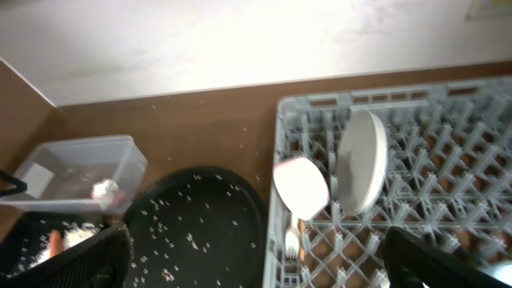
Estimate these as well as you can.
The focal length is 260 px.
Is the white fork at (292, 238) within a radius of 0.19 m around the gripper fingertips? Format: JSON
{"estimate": false}
